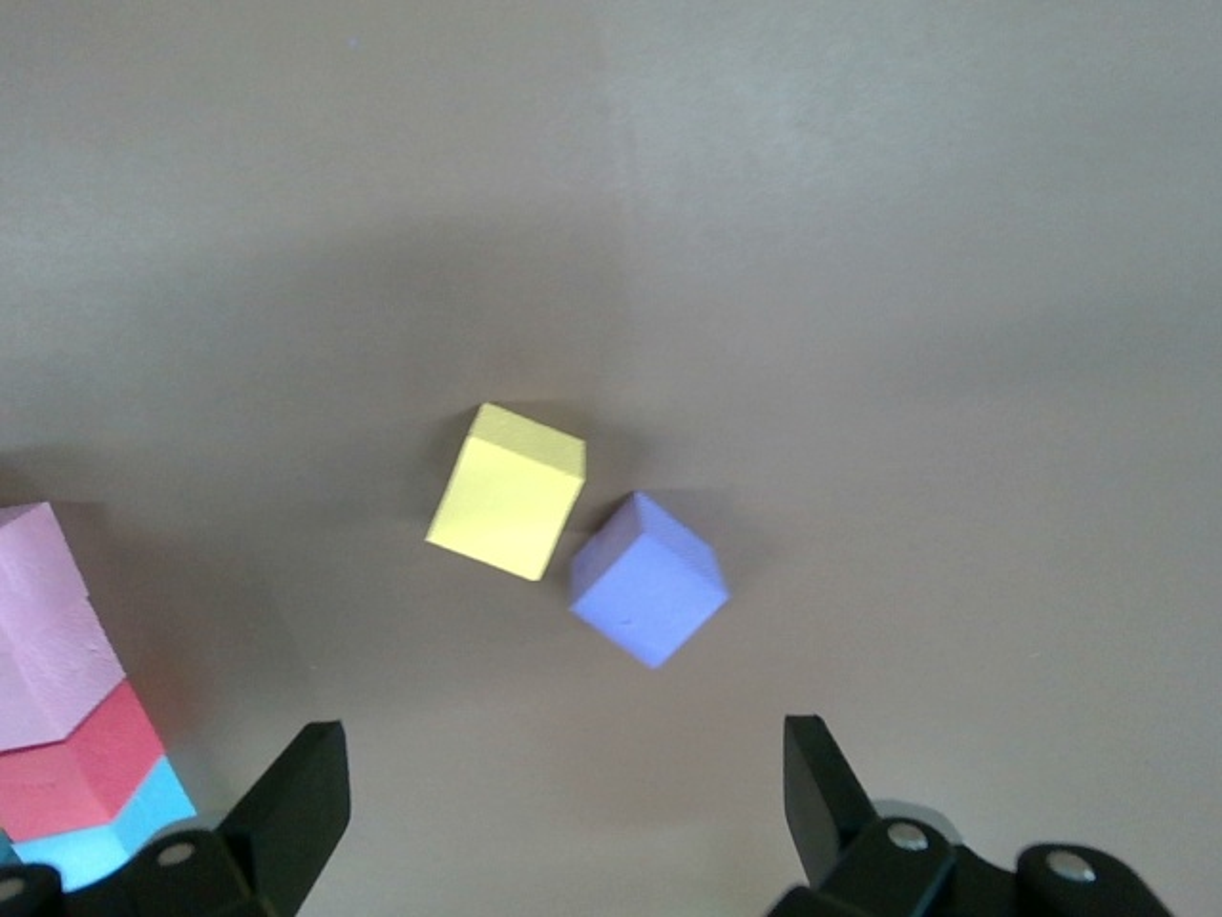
### Tell me how far into the scene the purple block at (646, 577) sits, measured from the camera.
[1] 9.2 inches [2] 5.5 inches [3] 25.2 inches [4] 15.2 inches
4

### Tell me how far into the scene the pale pink block at (62, 667) sits, measured from the camera.
[1] 16.4 inches [2] 9.5 inches
1

### Tell me how far into the scene the yellow block at (520, 472) sits, measured from the camera.
[1] 4.8 inches [2] 9.9 inches [3] 14.2 inches [4] 6.9 inches
3

### How wide is the yellow block at (520, 472), so I know how far to open the claw?
[1] 2.3 inches [2] 1.2 inches
1

